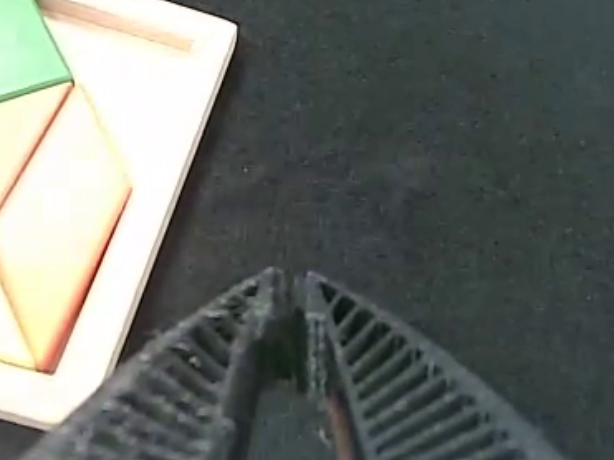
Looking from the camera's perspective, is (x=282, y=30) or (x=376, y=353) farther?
(x=282, y=30)

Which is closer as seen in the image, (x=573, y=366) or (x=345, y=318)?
(x=345, y=318)

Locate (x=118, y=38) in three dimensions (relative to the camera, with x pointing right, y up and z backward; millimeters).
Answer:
(-54, 55, -219)

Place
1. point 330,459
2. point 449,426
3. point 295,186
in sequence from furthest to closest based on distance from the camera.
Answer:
point 295,186, point 330,459, point 449,426

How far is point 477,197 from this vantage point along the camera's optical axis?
0.209 meters

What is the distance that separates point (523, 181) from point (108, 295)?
118 millimetres

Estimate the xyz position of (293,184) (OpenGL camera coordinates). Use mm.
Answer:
(-4, 12, -204)

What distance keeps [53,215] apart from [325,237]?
0.220 feet

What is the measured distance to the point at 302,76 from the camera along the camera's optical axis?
0.729 feet

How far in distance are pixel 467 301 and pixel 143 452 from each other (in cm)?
11.9

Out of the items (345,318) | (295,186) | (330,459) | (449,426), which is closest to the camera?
(449,426)

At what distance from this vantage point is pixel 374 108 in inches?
8.66

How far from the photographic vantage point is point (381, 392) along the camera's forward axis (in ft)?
0.339

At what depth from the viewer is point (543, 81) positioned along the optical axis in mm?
234

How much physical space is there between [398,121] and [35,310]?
0.109m

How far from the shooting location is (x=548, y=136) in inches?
8.79

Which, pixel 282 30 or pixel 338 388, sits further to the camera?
pixel 282 30

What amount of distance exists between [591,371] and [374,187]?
75 mm

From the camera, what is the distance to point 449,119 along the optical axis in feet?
0.726

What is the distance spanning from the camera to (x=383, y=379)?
106mm

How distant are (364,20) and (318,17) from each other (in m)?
0.015

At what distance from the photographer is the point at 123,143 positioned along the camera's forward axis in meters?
0.202

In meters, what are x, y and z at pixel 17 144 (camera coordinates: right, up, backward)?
(-0.073, 0.022, -0.198)
